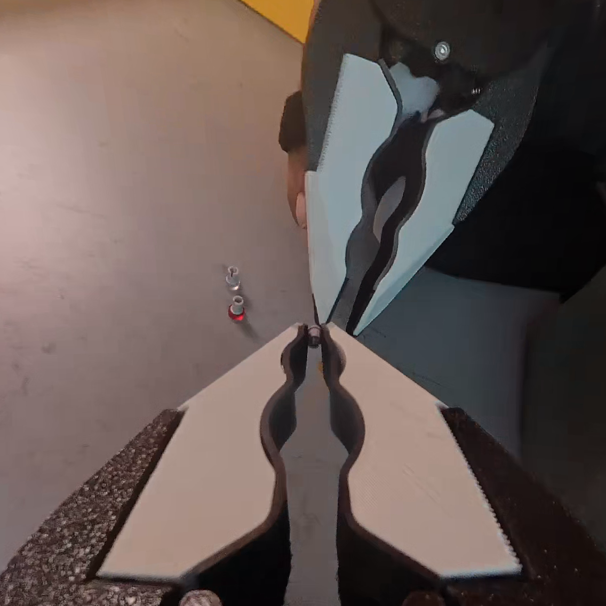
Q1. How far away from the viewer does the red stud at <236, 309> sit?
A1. about 21.0 cm

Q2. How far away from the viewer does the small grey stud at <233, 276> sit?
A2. about 22.0 cm

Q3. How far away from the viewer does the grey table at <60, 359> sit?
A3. about 18.2 cm

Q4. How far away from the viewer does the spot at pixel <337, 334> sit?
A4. about 12.5 cm

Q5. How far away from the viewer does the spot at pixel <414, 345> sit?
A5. about 23.0 cm

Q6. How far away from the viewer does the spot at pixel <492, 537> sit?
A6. about 6.2 cm

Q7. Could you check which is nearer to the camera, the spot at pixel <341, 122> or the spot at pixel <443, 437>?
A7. the spot at pixel <443, 437>

